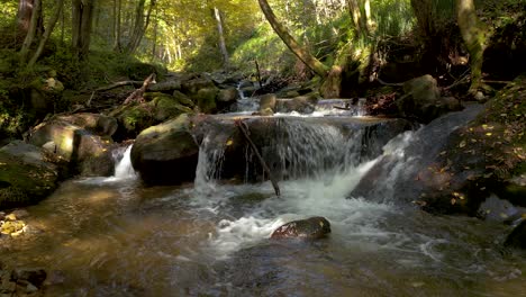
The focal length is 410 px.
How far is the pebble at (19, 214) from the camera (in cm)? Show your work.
Opposite edges: (11, 213), (28, 212)
Actual size ≈ 24.1 cm
Apparent size = √((28 − 11)² + (213 − 212)²) = 17 px
Depth = focal length × actual size / apparent size = 410 × 24.1 / 17 = 581.2 cm
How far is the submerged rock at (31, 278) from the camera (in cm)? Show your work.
Opposite edges: (12, 271), (45, 280)
Actual size ≈ 30.0 cm
Apparent size = √((45 − 12)² + (280 − 271)²) = 34 px
Depth = focal length × actual size / apparent size = 410 × 30.0 / 34 = 361.8 cm
